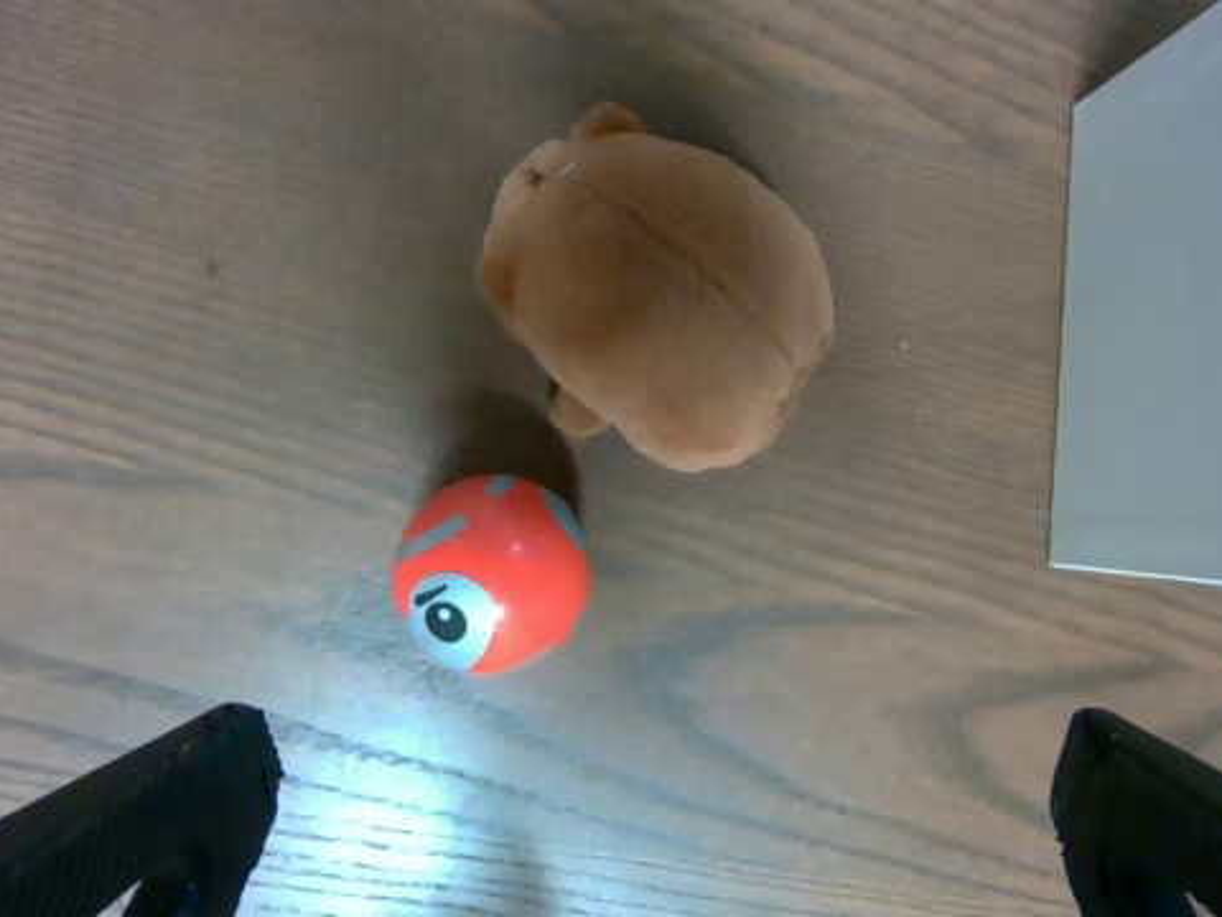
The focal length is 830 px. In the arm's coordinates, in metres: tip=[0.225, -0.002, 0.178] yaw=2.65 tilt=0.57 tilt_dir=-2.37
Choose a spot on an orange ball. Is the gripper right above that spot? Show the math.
Orange ball: pixel (490, 574)
Where the gripper would land: (554, 620)
Offset right in the picture ≈ -0.018 m
Offset up in the picture ≈ 0.013 m
Picture right, in the arm's axes = (cos(yaw), sin(yaw)) = (cos(2.65), sin(2.65)) = (-0.882, 0.472)
Picture up, in the arm's axes = (-sin(yaw), cos(yaw)) = (-0.472, -0.882)
Move = offset right × picture right + offset up × picture up = -0.018 × (-0.882, 0.472) + 0.013 × (-0.472, -0.882) = (0.010, -0.020) m
Goal = tip + move = (0.225, -0.002) + (0.010, -0.020) = (0.235, -0.022) m
Length of the move = √(0.010² + (-0.020)²) = 0.022 m
Lined up (within 0.02 m)? 0.022 ≥ 0.02, so no
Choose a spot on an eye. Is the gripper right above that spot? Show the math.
Eye: pixel (456, 612)
Where the gripper would land: (554, 620)
Offset right in the picture ≈ -0.026 m
Offset up in the picture ≈ 0.003 m
Picture right, in the arm's axes = (cos(yaw), sin(yaw)) = (cos(2.65), sin(2.65)) = (-0.882, 0.472)
Picture up, in the arm's axes = (-sin(yaw), cos(yaw)) = (-0.472, -0.882)
Move = offset right × picture right + offset up × picture up = -0.026 × (-0.882, 0.472) + 0.003 × (-0.472, -0.882) = (0.022, -0.015) m
Goal = tip + move = (0.225, -0.002) + (0.022, -0.015) = (0.247, -0.017) m
Length of the move = √(0.022² + (-0.015)²) = 0.027 m
Lined up (within 0.02 m)? 0.027 ≥ 0.02, so no
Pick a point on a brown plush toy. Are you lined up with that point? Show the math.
Brown plush toy: pixel (655, 276)
Where the gripper would land: (554, 620)
Offset right in the picture ≈ 0.022 m
Offset up in the picture ≈ 0.091 m
Picture right, in the arm's axes = (cos(yaw), sin(yaw)) = (cos(2.65), sin(2.65)) = (-0.882, 0.472)
Picture up, in the arm's axes = (-sin(yaw), cos(yaw)) = (-0.472, -0.882)
Move = offset right × picture right + offset up × picture up = 0.022 × (-0.882, 0.472) + 0.091 × (-0.472, -0.882) = (-0.062, -0.070) m
Goal = tip + move = (0.225, -0.002) + (-0.062, -0.070) = (0.163, -0.072) m
Length of the move = √((-0.062)² + (-0.070)²) = 0.094 m
Lined up (within 0.02 m)? 0.094 ≥ 0.02, so no
